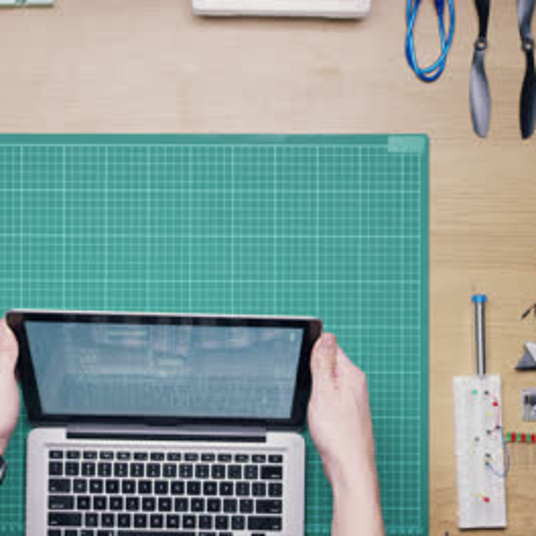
[INFO] measured depth of the laptop screen at (165, 366): 821 millimeters
[INFO] measured depth of the point at (210, 293): 917 millimeters
[INFO] measured depth of the metal tool at (480, 331): 902 millimeters
[INFO] measured depth of the point at (455, 21): 917 millimeters
[INFO] measured depth of the point at (3, 214): 924 millimeters
[INFO] measured depth of the point at (510, 122): 916 millimeters
[INFO] the laptop screen at (165, 366) distance from the metal tool at (480, 331): 376 millimeters
